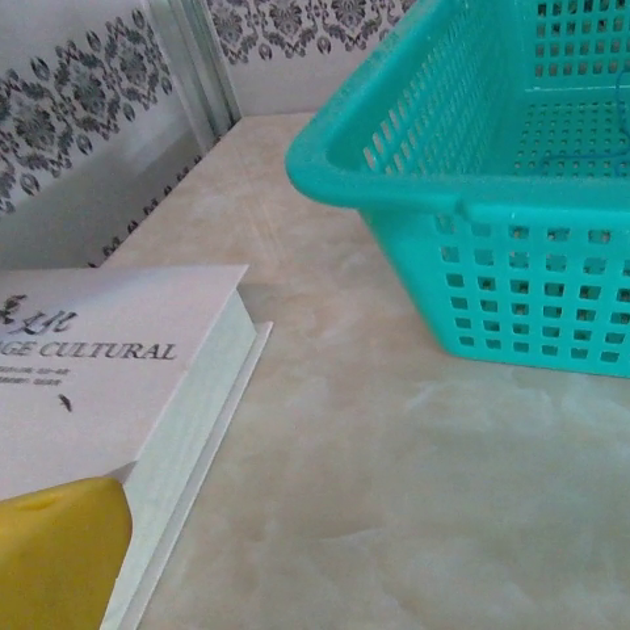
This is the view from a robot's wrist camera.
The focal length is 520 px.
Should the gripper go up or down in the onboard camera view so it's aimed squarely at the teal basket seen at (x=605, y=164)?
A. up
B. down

A.

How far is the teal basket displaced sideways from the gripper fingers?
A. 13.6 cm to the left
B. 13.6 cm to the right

B.

